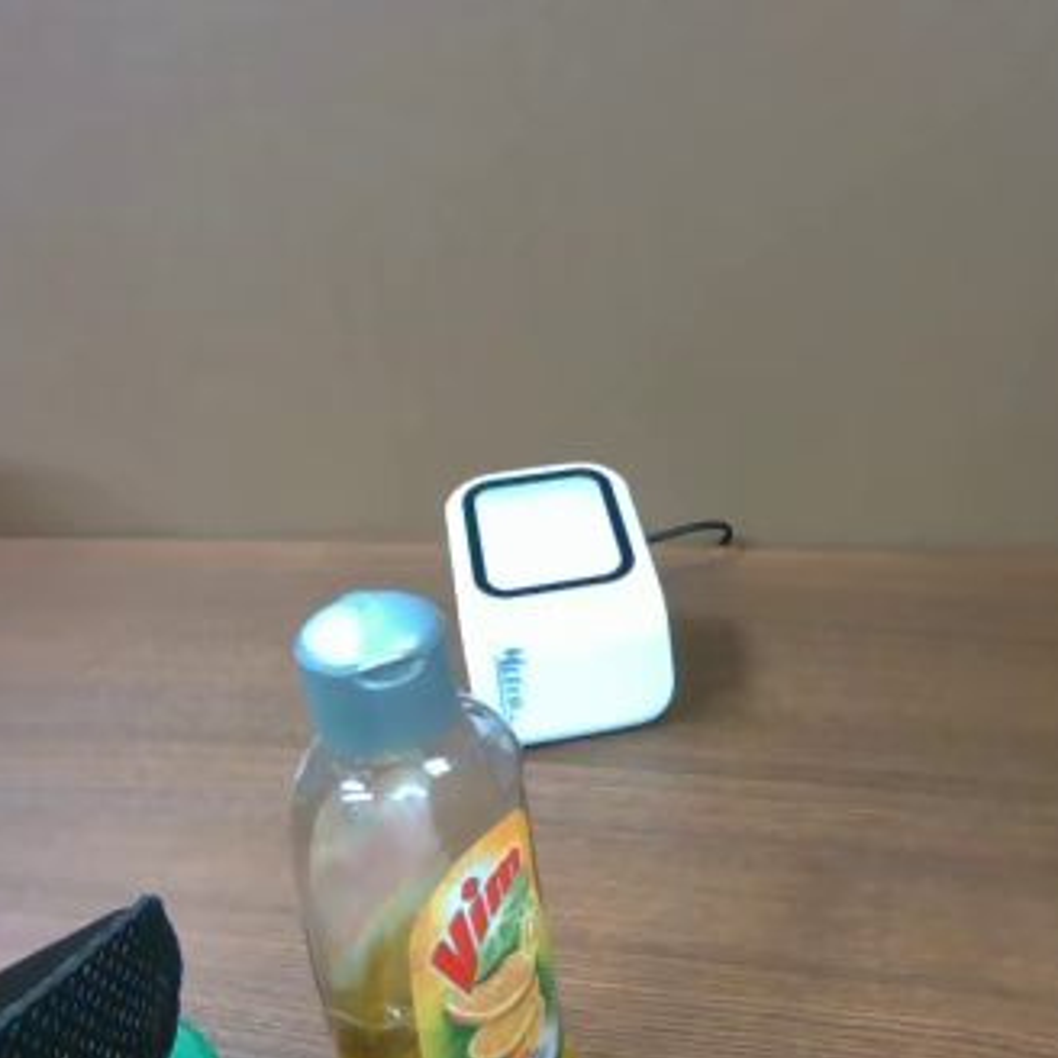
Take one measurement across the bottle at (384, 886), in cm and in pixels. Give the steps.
Real size ~ 5.3 cm
Opposite edges: (303, 901), (534, 860)
Size in pixels = sqrt((534 - 303)**2 + (901 - 860)**2) = 235 px
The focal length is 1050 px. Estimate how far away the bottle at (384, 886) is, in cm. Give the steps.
Distance = focal length * real size / size in pixels = 1050 * 5.3 / 235 = 23.7 cm
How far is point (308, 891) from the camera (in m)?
0.24
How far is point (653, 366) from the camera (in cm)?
60.7
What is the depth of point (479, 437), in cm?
64.9
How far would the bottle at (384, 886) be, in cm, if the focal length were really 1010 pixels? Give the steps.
Distance = focal length * real size / size in pixels = 1010 * 5.3 / 235 = 22.8 cm
